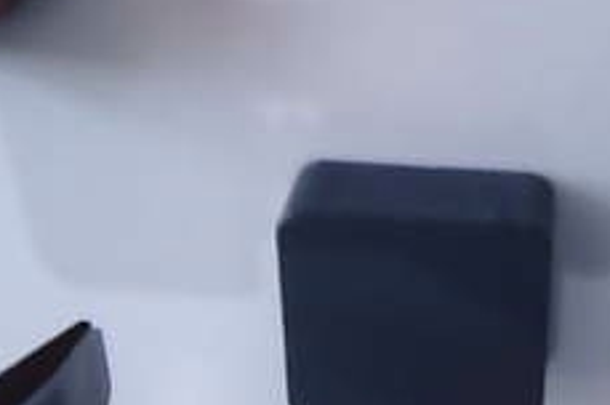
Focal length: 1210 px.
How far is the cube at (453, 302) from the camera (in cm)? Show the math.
True span: about 3.1 cm
Edge pixels: (280, 292), (553, 309)
Span in the image = sqrt((553 - 280)^2 + (309 - 292)^2) = 274 px
Depth = focal length * true span / span in the image = 1210 * 3.1 / 274 = 13.7 cm
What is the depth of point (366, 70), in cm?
13.7
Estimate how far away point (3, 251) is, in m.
0.154
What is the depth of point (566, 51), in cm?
13.5
